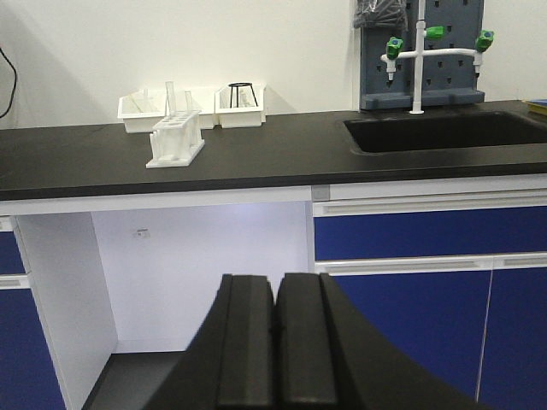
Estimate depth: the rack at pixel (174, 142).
1.00 m.

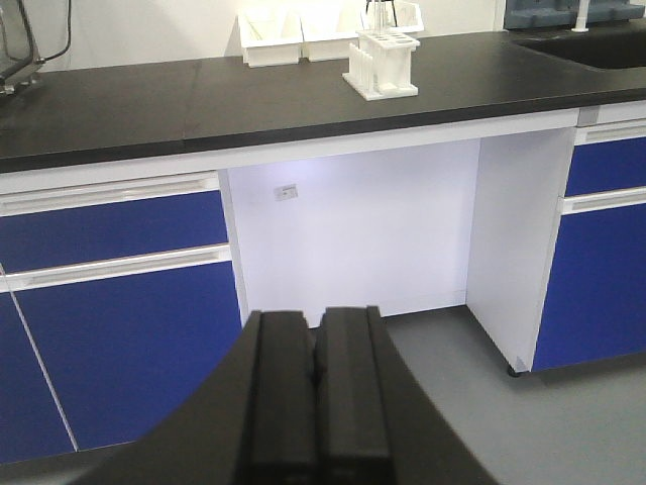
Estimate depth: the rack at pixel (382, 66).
0.95 m.

